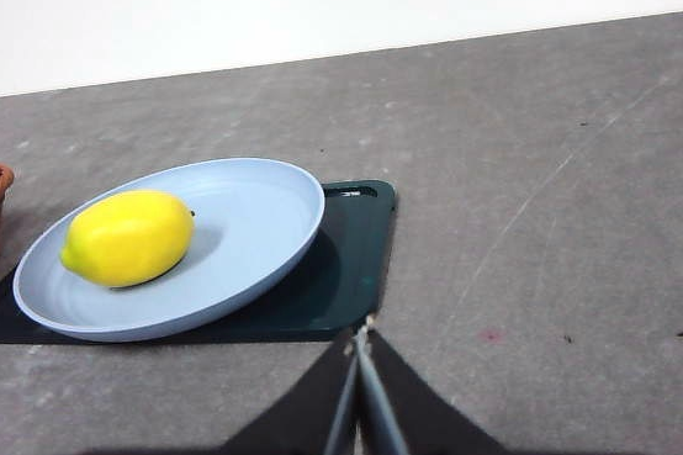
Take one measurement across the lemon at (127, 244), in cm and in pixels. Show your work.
True size ≈ 6.0 cm
Edges: (127, 191), (127, 286)
Size in pixels = 286 - 191 = 95 px
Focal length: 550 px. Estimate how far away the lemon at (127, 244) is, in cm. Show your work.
Depth = focal length · true size / size in pixels = 550 · 6.0 / 95 = 34.7 cm
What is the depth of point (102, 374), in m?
0.314
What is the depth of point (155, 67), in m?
0.788
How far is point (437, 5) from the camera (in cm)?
69.9
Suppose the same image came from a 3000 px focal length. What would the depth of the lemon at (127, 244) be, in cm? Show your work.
Depth = focal length · true size / size in pixels = 3000 · 6.0 / 95 = 189.5 cm
